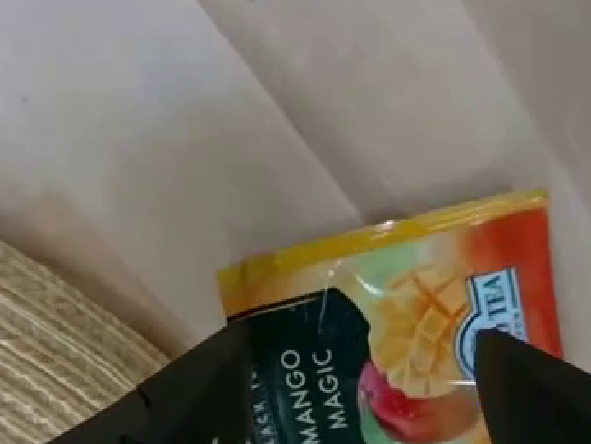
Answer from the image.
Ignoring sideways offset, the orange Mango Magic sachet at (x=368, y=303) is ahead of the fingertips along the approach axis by 0.016 metres.
